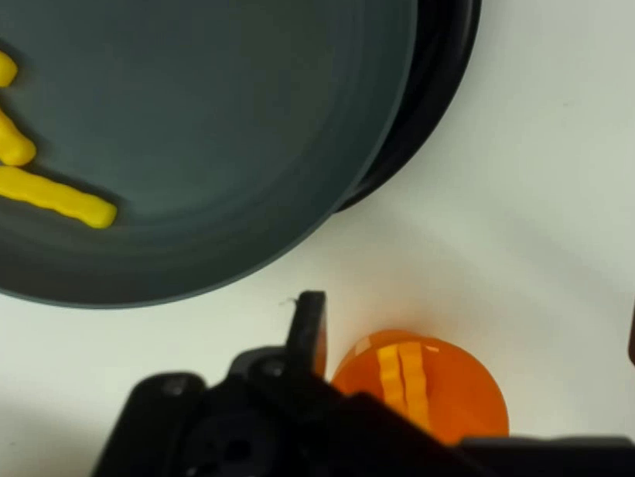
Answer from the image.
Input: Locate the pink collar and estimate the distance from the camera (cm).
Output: No pink collar in this image
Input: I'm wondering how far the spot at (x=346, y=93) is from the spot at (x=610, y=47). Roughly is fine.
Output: 15cm
